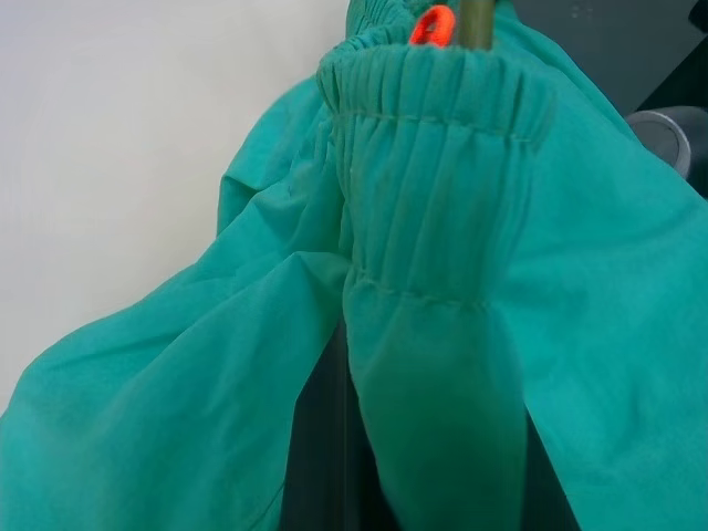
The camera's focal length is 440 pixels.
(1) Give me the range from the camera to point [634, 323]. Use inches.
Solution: About 3.8 in.
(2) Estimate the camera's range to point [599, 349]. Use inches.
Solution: About 3.8 in.
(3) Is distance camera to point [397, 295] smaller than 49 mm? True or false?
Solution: False.
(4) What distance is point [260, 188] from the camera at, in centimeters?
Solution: About 15.0 cm.
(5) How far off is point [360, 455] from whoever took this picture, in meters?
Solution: About 0.061 m.
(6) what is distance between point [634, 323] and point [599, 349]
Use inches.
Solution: About 0.4 in.
